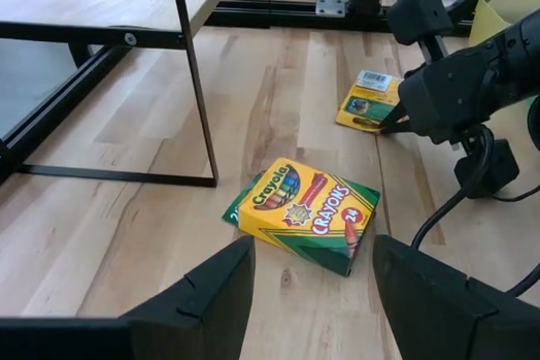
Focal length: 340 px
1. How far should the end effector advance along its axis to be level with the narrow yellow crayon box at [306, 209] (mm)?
Around 146 millimeters to go.
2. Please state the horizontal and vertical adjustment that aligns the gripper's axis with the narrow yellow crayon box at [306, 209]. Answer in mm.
Move the gripper 6 millimeters to the right and 50 millimeters down.
